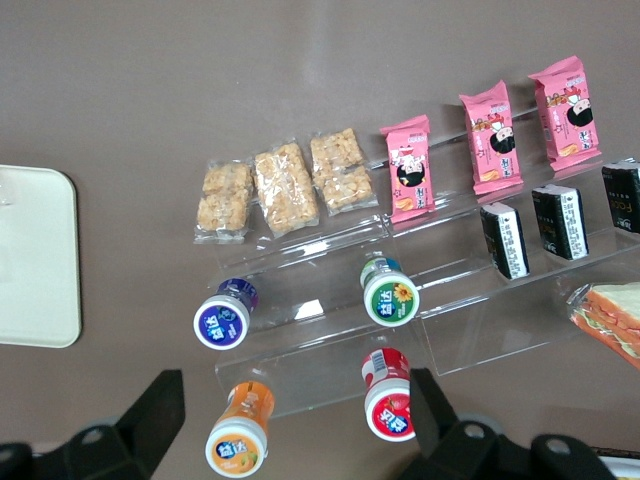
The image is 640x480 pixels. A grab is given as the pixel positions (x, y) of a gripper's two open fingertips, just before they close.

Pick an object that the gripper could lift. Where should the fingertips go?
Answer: [[198, 295], [256, 333]]

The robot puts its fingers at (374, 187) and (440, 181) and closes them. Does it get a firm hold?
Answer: Yes

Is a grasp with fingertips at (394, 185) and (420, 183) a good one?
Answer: No

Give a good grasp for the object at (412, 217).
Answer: [[379, 178], [431, 170]]

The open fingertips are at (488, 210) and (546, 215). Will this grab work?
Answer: No

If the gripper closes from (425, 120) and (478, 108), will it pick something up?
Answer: No

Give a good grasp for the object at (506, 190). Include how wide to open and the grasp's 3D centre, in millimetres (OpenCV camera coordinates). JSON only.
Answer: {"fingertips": [[465, 214], [527, 211]], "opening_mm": 69, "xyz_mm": [190, -30, 424]}

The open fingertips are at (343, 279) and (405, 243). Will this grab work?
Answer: No

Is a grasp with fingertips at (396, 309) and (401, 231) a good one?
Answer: No

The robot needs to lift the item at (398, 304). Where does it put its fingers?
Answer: [[356, 306], [420, 278]]

